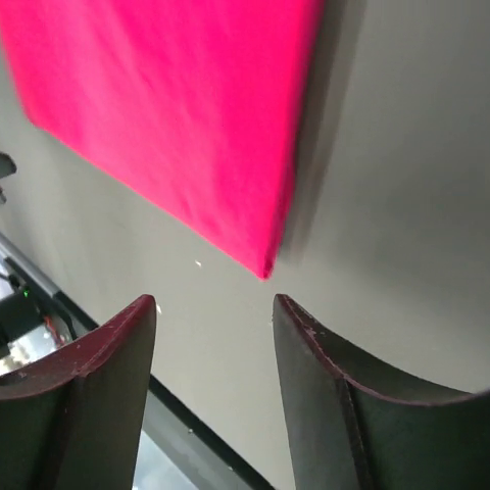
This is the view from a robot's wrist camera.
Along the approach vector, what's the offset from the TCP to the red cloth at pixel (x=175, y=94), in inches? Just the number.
2.8

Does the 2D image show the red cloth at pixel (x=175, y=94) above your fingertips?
yes

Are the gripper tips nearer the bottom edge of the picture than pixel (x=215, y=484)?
no

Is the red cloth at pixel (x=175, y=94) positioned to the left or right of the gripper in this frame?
left

